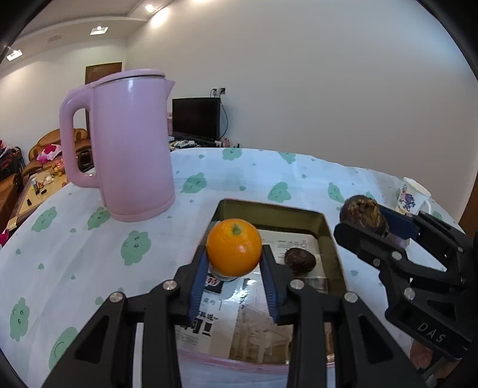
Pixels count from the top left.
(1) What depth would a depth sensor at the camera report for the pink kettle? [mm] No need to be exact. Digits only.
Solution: 212
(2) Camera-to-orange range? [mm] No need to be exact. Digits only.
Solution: 99
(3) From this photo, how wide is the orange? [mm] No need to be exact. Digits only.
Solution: 33
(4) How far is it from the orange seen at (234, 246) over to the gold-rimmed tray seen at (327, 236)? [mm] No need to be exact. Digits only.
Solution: 159
